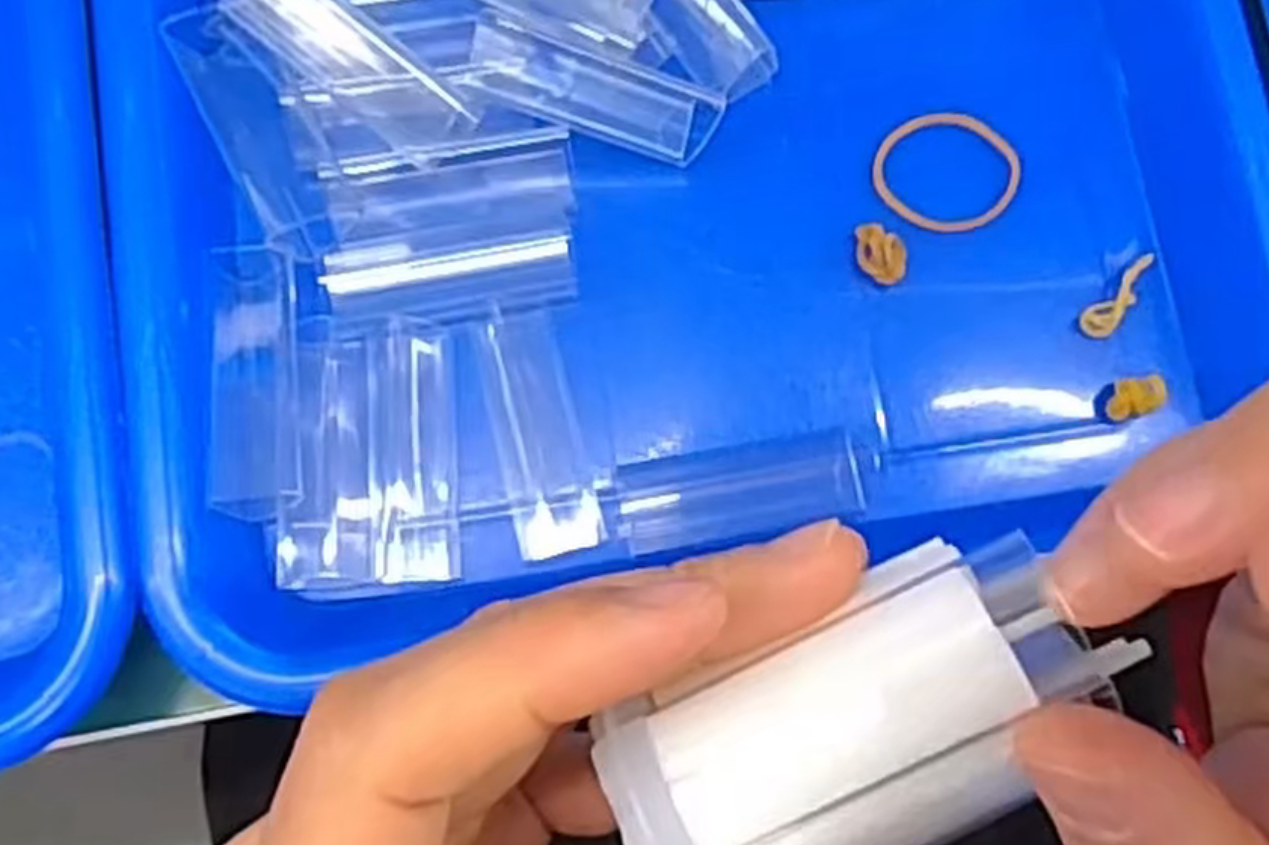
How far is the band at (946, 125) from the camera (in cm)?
28.1
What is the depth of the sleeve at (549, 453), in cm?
25.6
